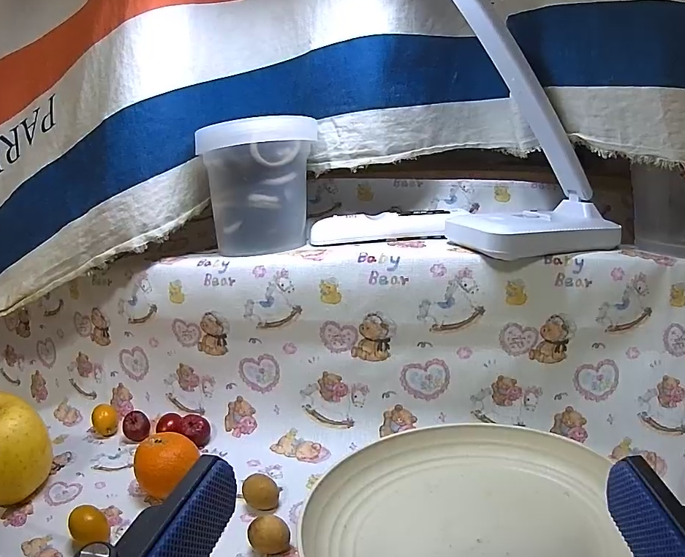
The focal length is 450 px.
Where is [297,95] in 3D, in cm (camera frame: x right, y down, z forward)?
(-4.7, -17.0, 39.5)

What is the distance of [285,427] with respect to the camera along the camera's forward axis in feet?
1.144

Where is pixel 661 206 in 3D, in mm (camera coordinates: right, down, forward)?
(250, -65, 289)

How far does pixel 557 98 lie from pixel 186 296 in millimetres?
327

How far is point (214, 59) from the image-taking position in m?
0.377

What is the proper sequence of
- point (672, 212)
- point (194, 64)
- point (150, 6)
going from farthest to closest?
1. point (194, 64)
2. point (150, 6)
3. point (672, 212)

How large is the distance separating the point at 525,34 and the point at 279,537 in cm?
37.5

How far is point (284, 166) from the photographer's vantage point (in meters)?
0.348

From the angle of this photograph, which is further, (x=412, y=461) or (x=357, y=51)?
(x=357, y=51)

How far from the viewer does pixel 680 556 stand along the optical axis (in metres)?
0.053

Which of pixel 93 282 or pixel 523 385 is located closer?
pixel 523 385

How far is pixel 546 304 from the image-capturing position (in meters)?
0.296

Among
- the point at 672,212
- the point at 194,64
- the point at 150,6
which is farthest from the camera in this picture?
the point at 194,64

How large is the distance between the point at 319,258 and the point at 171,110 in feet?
0.596

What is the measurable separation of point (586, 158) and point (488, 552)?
33.2cm

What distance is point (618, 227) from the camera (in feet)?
0.988

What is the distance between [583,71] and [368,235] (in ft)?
0.694

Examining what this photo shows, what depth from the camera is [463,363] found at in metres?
0.317

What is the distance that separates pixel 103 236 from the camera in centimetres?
33.7

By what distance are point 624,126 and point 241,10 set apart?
35.0cm

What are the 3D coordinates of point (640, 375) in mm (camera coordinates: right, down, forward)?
(222, 70, 277)

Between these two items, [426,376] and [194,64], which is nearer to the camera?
[426,376]

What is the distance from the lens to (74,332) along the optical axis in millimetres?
399
